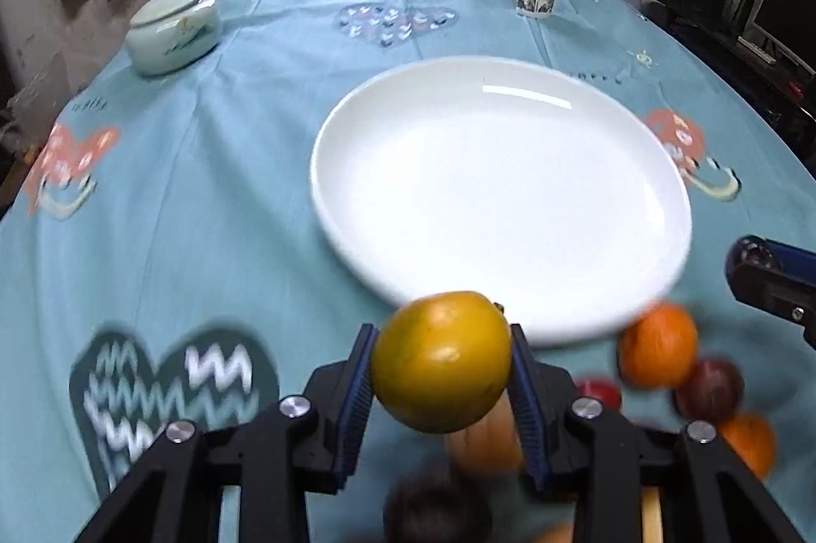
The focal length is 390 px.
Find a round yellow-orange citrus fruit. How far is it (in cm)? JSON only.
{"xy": [443, 361], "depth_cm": 9.2}
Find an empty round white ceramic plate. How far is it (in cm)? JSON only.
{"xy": [651, 250], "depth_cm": 22.8}
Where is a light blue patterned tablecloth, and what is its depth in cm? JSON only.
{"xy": [184, 211], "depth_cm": 24.2}
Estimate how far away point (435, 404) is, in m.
0.091
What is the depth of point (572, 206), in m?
0.259
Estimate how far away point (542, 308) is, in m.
0.208
